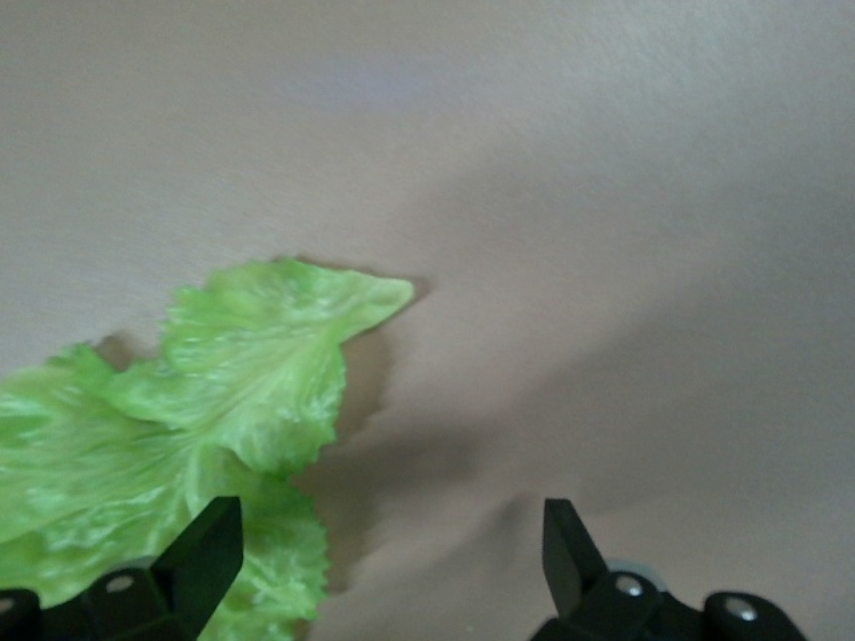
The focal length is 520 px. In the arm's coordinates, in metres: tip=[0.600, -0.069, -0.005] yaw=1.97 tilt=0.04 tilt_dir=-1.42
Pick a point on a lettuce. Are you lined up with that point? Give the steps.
Lettuce: pixel (114, 457)
Where the gripper would land: (396, 510)
Error right in the image ≈ -0.083 m
Error up in the image ≈ 0.022 m
Image right, in the arm's axes = (cos(yaw), sin(yaw)) = (cos(1.97), sin(1.97)) = (-0.389, 0.921)
Image up, in the arm's axes = (-sin(yaw), cos(yaw)) = (-0.921, -0.389)
Move = error right × image right + error up × image up = -0.083 × (-0.389, 0.921) + 0.022 × (-0.921, -0.389) = (0.012, -0.085) m
Target = tip + move = (0.600, -0.069) + (0.012, -0.085) = (0.612, -0.154) m
Distance to move = √(0.012² + (-0.085)²) = 0.086 m
Lined up (within 0.02 m)? 0.086 ≥ 0.02, so no
